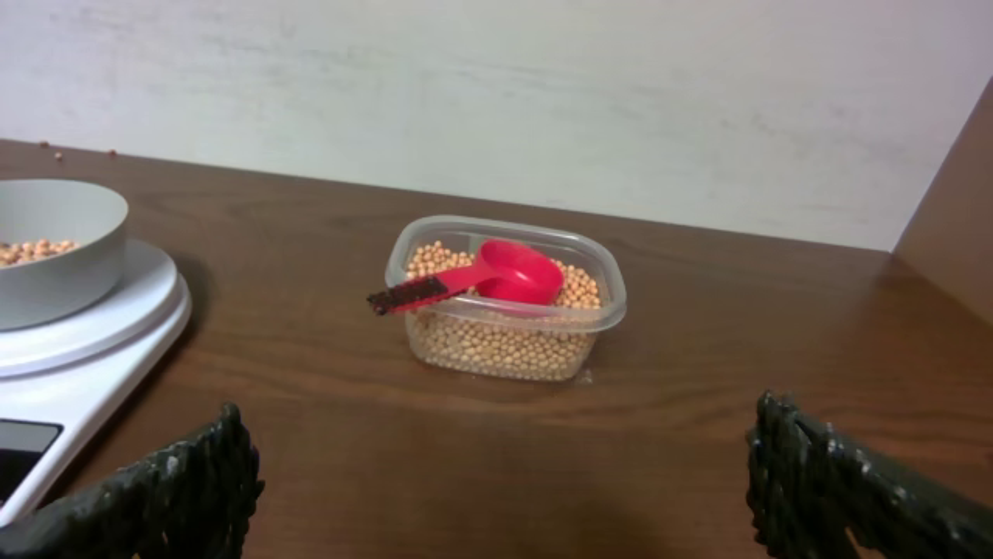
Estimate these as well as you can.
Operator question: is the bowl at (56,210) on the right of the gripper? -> No.
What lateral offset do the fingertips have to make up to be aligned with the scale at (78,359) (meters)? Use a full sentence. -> Relative to the jaws, the side-to-side position of the scale at (78,359) is 0.232 meters to the left.
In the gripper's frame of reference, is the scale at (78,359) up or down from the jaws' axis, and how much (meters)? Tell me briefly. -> It's 0.086 meters down in the gripper's frame.
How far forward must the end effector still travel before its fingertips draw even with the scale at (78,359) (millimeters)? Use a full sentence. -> Measured along the approach axis, the fingertips are short of the scale at (78,359) by 160 millimeters.
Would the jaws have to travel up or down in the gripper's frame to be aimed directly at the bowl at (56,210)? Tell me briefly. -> Go down.
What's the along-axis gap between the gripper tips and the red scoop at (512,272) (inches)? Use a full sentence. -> Looking down the gripper's axis, the fingertips are behind the red scoop at (512,272) by 10.0 inches.
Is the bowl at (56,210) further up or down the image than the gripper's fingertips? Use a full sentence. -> The bowl at (56,210) is further up in the image.
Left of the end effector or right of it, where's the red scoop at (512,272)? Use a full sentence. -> Relative to the end effector, the red scoop at (512,272) falls on the right.
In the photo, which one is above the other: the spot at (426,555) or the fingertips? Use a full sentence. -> In the photo, the fingertips are above the spot at (426,555).
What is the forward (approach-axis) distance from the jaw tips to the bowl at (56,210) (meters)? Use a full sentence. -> Measured along the approach axis, the fingertips are short of the bowl at (56,210) by 0.243 meters.
